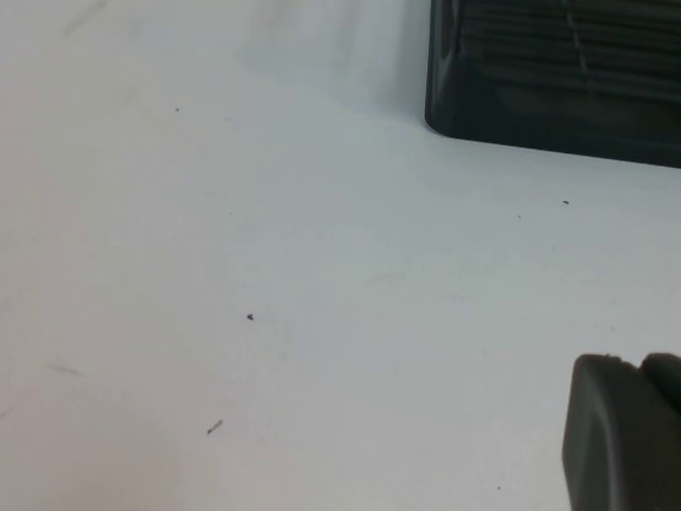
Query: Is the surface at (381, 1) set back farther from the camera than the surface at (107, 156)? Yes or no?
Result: yes
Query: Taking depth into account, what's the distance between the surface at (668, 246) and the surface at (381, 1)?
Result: 10.1 inches
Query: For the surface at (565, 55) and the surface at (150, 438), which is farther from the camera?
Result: the surface at (565, 55)
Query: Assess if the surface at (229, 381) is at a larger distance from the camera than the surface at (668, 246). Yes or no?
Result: no
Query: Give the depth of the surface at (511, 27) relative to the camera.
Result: 16.8 inches
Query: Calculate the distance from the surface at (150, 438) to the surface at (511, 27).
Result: 12.0 inches
